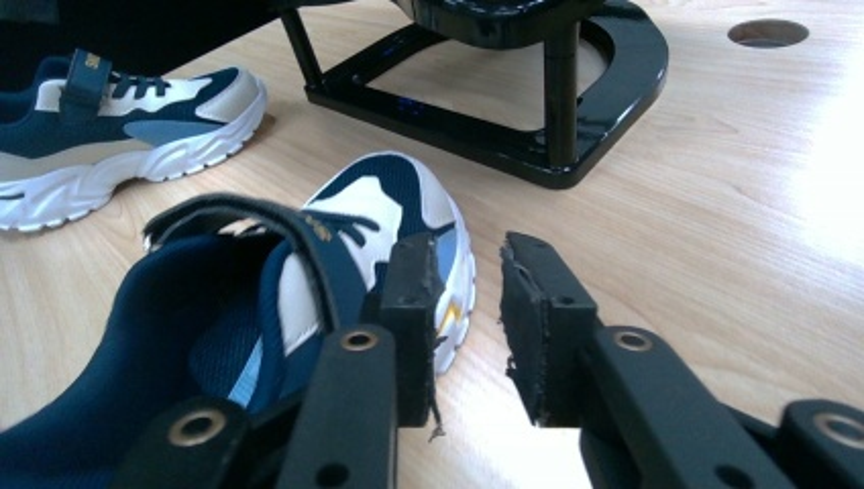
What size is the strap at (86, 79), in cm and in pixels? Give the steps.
Actual size ≈ 5.0 cm
Edges: (73, 122), (95, 55)
Size in pixels = √((95 - 73)² + (122 - 55)²) = 71 px
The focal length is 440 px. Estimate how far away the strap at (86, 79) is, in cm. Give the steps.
Distance from the camera = focal length × actual size / size in pixels = 440 × 5.0 / 71 = 31.0 cm
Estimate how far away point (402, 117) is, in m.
0.327
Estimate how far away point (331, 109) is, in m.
0.382
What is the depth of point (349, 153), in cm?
32.7
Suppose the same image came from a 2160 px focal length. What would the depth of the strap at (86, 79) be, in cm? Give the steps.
Distance from the camera = focal length × actual size / size in pixels = 2160 × 5.0 / 71 = 152.1 cm
